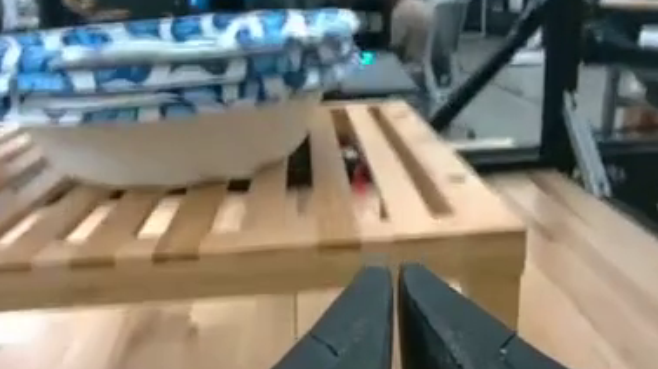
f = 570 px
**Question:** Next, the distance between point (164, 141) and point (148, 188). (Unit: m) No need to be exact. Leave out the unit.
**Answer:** 0.03

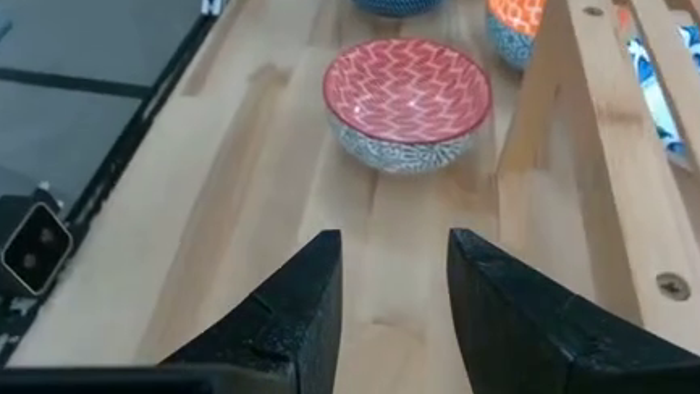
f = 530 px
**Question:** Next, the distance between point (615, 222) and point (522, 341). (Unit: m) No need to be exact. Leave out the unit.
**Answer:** 0.10

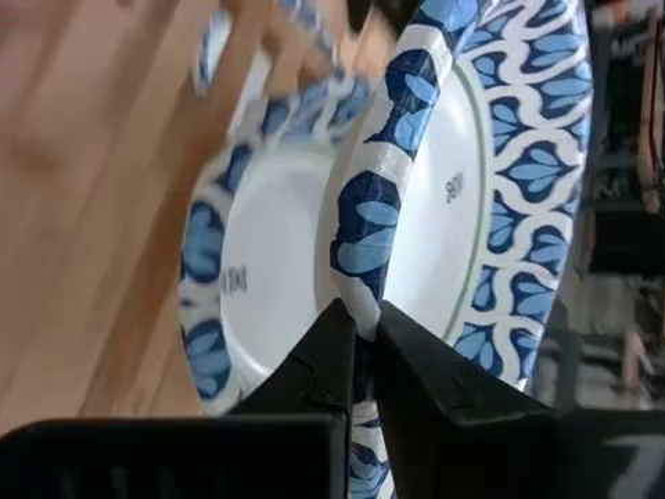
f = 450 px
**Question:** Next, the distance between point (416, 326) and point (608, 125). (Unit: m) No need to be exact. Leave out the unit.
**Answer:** 4.15

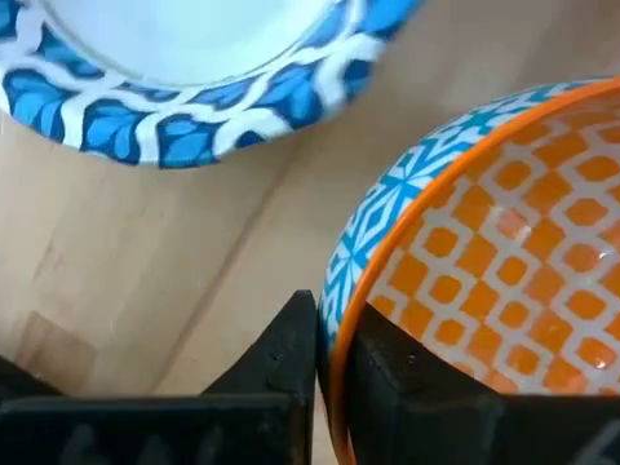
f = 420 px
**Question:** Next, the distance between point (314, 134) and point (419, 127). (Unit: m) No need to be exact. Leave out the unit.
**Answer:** 0.04

